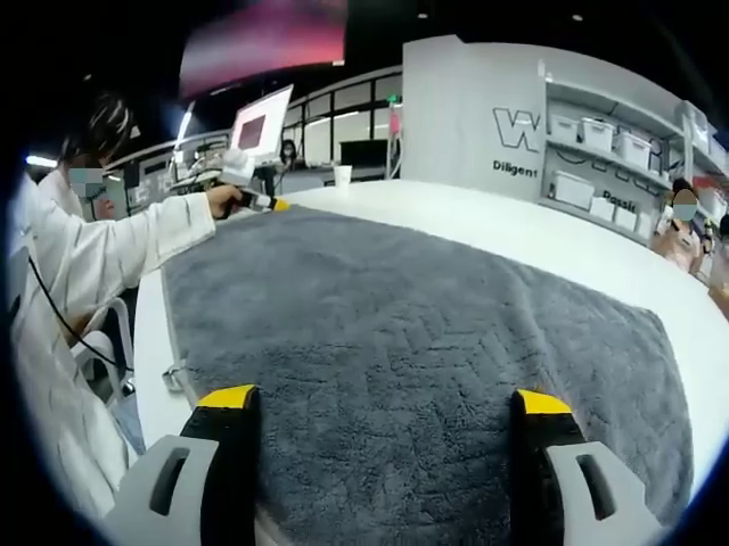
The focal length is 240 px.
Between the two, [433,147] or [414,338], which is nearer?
[414,338]

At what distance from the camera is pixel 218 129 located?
4186 millimetres

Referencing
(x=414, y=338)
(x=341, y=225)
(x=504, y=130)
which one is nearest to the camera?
(x=414, y=338)

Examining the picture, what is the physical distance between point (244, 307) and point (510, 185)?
280.2cm

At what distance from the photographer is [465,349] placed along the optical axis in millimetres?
143

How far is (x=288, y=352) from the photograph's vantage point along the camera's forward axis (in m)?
0.140

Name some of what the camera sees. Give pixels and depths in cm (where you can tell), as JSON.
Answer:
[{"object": "dark grey towel", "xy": [420, 329], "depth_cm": 16.2}, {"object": "white coat", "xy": [79, 284]}]

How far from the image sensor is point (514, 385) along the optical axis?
0.375 feet

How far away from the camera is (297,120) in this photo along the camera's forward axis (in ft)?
14.793

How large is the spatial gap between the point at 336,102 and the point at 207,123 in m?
3.377

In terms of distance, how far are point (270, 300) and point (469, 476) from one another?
0.617 ft

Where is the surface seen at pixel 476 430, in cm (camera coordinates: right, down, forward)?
(4.7, 7.0, 9.3)

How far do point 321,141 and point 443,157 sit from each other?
3055 mm

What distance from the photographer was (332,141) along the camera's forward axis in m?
4.192

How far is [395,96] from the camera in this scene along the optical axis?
9.853 ft

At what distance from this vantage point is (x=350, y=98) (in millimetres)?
3492

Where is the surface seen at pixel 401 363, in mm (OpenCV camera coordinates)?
(14, 47, 135)

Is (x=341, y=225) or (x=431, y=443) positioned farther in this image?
(x=341, y=225)
